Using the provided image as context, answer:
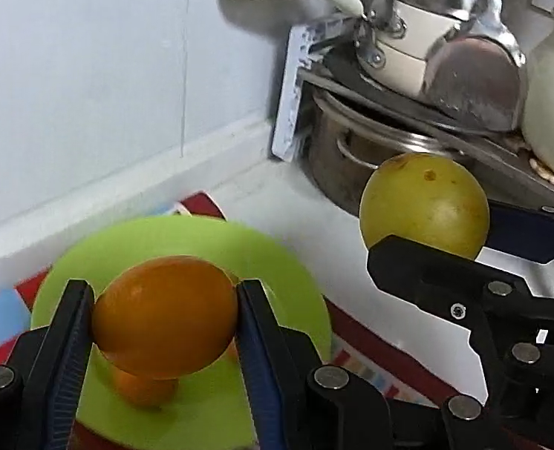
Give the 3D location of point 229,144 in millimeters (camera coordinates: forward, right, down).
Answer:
(471, -49, -84)

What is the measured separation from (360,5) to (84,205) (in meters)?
0.30

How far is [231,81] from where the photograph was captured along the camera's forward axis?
44.1 centimetres

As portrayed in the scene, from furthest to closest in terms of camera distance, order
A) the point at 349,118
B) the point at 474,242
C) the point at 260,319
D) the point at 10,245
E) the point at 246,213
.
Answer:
the point at 246,213 → the point at 349,118 → the point at 10,245 → the point at 474,242 → the point at 260,319

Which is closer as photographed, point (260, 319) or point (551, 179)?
point (260, 319)

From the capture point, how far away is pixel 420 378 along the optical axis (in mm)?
340

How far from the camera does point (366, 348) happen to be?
0.36 meters

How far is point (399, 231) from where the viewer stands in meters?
0.15

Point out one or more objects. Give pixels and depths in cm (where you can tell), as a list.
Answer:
- green plate (286, 265): 38.5 cm
- small orange (141, 388)

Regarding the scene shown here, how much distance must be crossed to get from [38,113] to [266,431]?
0.927 ft

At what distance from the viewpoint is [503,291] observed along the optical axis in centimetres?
11.3

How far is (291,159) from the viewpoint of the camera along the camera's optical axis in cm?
54.2

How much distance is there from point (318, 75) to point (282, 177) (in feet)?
0.42

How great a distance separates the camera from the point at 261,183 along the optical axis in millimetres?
504

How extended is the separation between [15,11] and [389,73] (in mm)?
329

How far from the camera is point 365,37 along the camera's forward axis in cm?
42.3

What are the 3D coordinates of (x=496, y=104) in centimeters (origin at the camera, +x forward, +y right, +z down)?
(36.6, 20.2, -9.9)

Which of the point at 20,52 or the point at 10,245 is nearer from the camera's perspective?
the point at 20,52
